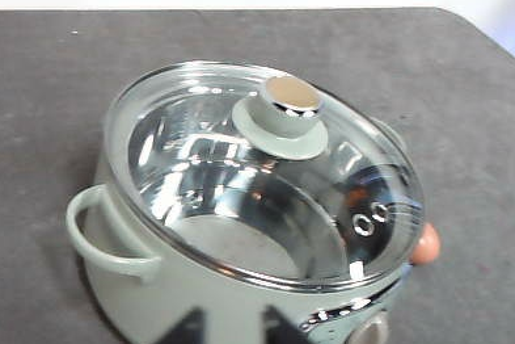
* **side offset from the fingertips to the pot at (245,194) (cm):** 1 to the right
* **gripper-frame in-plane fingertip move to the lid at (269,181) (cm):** 3 to the right, then 10 down
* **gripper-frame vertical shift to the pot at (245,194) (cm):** 11 down
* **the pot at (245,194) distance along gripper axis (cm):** 41
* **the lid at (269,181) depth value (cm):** 54
